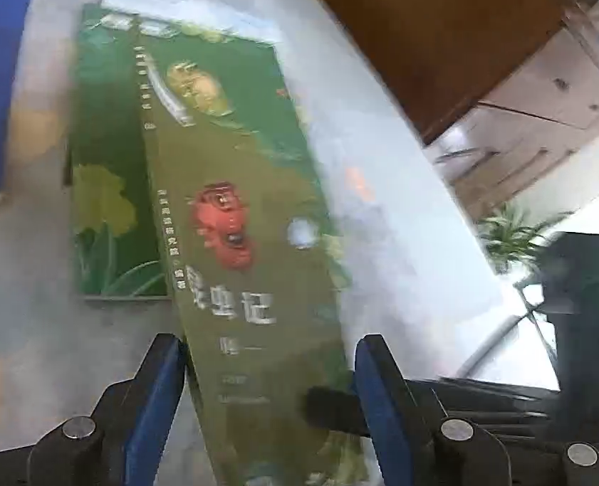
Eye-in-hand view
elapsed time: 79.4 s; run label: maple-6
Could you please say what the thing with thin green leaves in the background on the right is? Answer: A plant
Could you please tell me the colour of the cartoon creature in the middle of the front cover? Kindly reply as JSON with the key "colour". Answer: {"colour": "red"}
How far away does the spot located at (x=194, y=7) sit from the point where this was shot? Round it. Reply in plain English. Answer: I'd say 34 centimeters.
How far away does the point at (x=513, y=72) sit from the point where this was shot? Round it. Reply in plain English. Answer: Approximately 42 centimeters.
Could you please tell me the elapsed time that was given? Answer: 79.4 s
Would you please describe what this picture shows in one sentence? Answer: A dark gripper reaches towards a green book with Chinese writing on its cover, with another green book lying behind it on a light surface.
